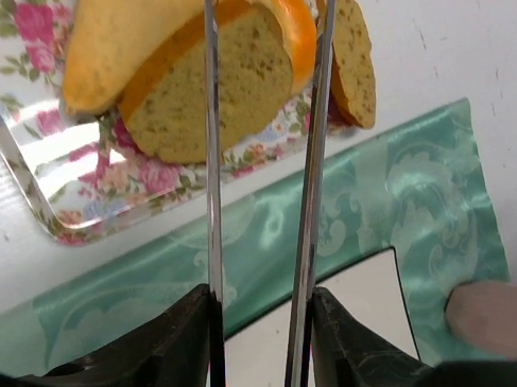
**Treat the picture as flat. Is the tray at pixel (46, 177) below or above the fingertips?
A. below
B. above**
B.

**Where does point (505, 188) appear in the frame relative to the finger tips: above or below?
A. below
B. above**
B.

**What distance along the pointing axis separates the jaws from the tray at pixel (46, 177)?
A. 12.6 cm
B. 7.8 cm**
A.

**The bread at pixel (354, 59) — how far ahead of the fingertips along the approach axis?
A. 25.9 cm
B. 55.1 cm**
A.

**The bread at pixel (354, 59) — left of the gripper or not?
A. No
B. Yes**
A.

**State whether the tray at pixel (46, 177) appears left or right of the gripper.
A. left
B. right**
A.

